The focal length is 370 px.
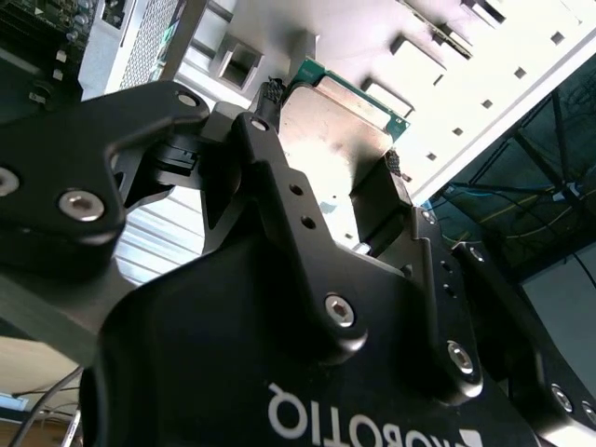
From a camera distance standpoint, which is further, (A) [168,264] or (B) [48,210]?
(A) [168,264]

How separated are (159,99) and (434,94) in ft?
1.157

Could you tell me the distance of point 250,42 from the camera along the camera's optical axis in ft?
1.142

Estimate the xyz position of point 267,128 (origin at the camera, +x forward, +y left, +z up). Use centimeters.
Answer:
(11.5, 0.9, 2.9)

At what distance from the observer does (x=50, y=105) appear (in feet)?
1.095

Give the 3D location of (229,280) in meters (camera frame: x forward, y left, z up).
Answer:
(0.074, 0.013, -0.012)

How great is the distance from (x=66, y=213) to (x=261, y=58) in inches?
12.96

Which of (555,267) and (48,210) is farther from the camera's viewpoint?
(555,267)

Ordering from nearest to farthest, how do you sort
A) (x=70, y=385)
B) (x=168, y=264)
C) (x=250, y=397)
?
1. (x=250, y=397)
2. (x=168, y=264)
3. (x=70, y=385)

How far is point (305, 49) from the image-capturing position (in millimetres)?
309

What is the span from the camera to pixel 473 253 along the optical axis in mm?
126

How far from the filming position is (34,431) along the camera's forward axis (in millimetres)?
1291

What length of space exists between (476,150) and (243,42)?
28.7 centimetres

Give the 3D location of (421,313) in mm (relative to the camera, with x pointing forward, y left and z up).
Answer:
(88, -30, -22)

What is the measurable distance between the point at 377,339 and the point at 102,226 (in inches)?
2.33

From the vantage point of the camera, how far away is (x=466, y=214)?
60.12 inches

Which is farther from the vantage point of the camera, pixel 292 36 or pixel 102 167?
pixel 292 36

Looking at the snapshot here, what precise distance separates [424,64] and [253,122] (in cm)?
30.4

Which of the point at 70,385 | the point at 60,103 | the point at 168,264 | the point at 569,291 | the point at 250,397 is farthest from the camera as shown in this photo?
the point at 569,291

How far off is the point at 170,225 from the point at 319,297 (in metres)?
0.473

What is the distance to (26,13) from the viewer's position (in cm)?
32.2

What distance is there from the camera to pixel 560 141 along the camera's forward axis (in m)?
1.109

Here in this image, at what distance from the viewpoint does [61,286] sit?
64mm
